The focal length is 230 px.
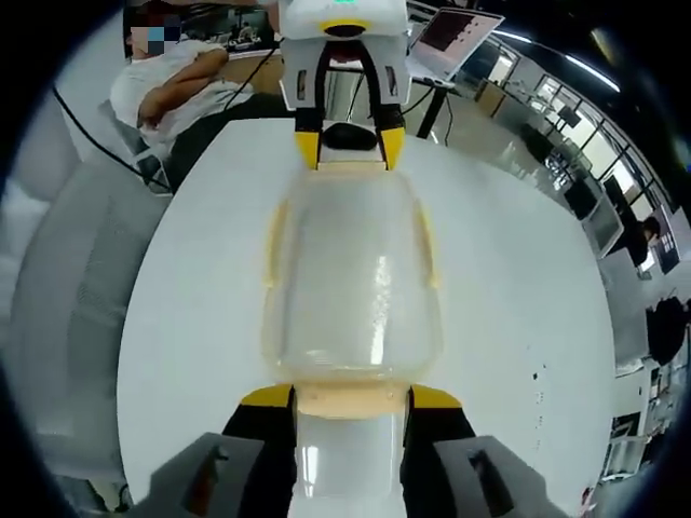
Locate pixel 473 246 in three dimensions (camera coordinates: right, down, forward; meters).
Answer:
(0.198, -0.045, 0.314)

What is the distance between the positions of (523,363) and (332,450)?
29.0cm

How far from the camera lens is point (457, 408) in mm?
74

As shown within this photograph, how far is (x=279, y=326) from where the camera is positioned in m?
0.220

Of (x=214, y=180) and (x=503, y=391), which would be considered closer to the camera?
(x=503, y=391)

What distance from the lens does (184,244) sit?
0.243 meters

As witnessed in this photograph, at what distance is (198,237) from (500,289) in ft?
1.437

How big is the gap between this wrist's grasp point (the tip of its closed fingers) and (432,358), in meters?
0.142

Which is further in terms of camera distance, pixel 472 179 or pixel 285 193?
pixel 472 179

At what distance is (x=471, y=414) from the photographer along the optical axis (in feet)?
0.685

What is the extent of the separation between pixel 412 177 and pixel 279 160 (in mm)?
229

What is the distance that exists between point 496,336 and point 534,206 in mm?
434

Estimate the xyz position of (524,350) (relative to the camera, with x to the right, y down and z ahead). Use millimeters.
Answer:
(270, 114, 255)

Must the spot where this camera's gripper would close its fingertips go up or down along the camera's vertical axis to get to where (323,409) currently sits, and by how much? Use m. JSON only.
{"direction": "down", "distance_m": 0.019}

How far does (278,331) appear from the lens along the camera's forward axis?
21.8 cm

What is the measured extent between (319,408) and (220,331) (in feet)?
0.512

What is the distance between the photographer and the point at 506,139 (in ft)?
8.424

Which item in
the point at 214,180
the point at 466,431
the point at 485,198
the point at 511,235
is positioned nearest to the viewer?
the point at 466,431

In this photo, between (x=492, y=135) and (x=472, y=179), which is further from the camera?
(x=492, y=135)

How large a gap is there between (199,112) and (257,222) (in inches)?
25.14

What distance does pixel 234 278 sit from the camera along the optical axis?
0.237m

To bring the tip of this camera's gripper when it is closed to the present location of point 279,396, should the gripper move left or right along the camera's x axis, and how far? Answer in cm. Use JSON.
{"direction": "left", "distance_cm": 4.2}

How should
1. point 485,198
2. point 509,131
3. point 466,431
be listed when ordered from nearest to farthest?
point 466,431 < point 485,198 < point 509,131

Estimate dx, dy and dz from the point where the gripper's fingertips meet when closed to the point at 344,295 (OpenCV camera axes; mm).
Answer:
(-13, -39, 65)

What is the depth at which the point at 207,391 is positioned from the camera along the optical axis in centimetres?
18.1

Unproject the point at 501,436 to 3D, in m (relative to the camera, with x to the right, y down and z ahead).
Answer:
(0.211, 0.220, 0.196)

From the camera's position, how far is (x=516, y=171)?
209.3 centimetres
